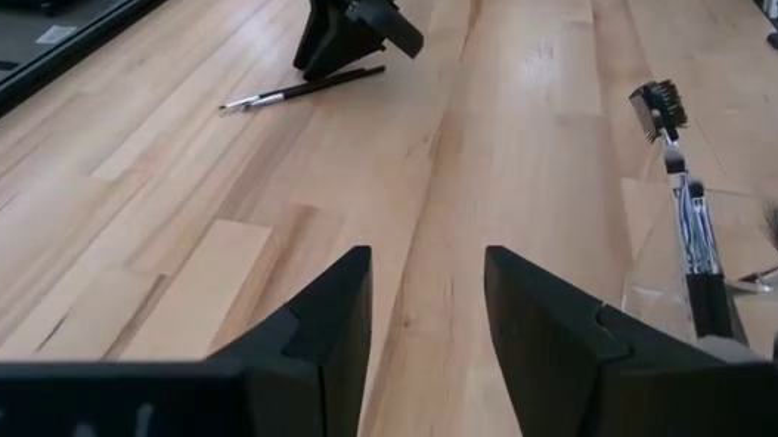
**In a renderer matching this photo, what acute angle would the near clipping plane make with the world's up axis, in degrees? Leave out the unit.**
47

